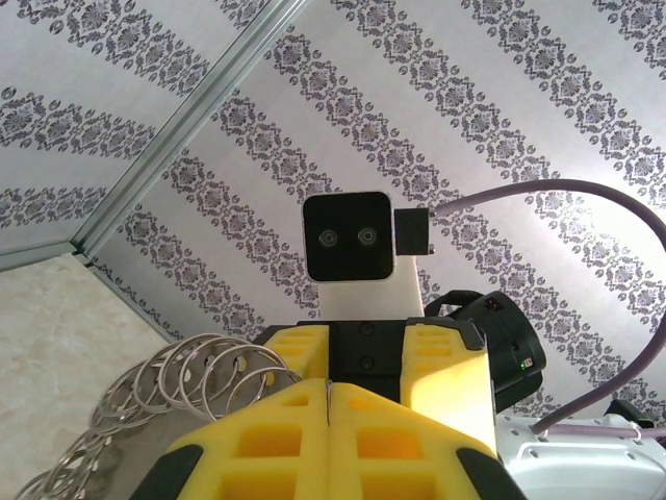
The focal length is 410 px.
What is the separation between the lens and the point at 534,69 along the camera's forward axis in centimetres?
64.1

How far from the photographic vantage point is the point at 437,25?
64.1 cm

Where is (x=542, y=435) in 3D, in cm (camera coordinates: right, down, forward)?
(16.8, 14.1, 31.4)

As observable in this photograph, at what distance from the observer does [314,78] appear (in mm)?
670

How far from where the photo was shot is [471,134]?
2.188ft

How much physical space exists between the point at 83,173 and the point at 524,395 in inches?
24.38

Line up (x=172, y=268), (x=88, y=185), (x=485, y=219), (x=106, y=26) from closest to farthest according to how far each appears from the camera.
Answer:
(x=106, y=26), (x=88, y=185), (x=485, y=219), (x=172, y=268)

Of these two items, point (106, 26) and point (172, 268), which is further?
point (172, 268)

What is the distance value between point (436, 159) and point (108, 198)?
1.841 ft

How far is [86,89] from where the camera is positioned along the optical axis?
464mm

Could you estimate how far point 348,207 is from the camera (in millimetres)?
189

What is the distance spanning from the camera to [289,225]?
717 millimetres

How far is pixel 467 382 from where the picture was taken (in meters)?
0.114

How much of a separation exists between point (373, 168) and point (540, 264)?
1.083 feet

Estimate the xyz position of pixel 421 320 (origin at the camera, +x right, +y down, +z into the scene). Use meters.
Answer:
(0.041, 0.029, 0.175)

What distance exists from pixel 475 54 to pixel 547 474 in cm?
59.5

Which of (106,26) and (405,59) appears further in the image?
(405,59)
